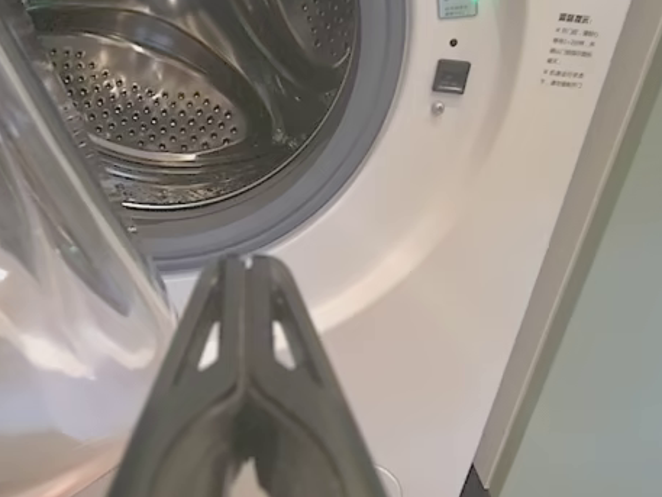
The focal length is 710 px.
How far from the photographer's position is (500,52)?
457 millimetres

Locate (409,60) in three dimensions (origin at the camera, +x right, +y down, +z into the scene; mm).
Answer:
(50, -121, 459)

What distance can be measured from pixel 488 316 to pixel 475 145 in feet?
0.458

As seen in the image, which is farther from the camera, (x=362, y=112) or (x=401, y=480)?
(x=401, y=480)

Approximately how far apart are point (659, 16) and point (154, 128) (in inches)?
20.93

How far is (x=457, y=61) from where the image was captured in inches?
18.18

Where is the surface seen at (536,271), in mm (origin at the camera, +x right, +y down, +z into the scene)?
(149, 17, 541)

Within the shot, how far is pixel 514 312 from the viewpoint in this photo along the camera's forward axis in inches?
22.01

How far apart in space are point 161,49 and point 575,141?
486 millimetres

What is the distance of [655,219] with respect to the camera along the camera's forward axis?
0.538 m

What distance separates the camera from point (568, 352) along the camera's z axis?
1.960 feet

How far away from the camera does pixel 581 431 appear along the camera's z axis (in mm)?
653

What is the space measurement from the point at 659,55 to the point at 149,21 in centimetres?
52.3

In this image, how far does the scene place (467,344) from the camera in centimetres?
57.2

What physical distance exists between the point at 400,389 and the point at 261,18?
42.4 centimetres

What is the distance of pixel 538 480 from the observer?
681 mm

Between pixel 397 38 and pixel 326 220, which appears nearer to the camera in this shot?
pixel 397 38

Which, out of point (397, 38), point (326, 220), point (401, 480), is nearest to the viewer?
point (397, 38)

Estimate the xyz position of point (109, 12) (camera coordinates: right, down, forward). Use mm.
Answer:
(-244, -259, 753)

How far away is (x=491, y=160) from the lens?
484 millimetres

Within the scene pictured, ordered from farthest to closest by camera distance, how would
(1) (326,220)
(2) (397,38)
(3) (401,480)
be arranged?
(3) (401,480), (1) (326,220), (2) (397,38)

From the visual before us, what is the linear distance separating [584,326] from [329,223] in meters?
0.222
